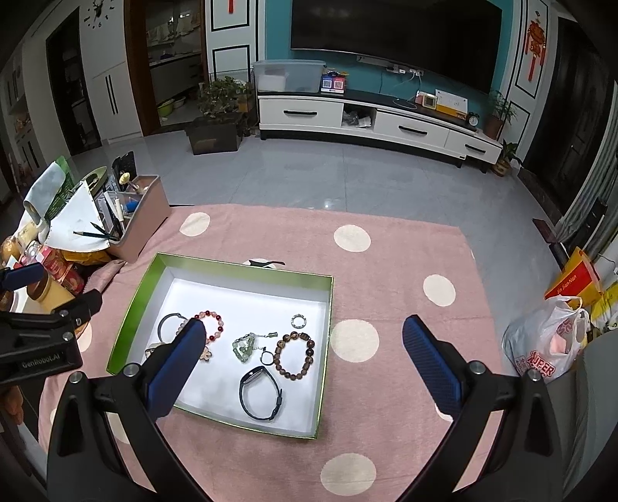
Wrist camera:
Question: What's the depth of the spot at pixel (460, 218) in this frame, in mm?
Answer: 1225 mm.

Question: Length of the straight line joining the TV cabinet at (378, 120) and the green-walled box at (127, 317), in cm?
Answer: 176.1 cm.

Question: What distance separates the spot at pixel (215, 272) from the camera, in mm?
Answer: 338 mm.

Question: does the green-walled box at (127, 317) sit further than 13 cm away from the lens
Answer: Yes.

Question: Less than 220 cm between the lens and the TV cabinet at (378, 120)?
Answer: Yes.

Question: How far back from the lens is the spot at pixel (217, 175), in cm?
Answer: 137.6 cm.

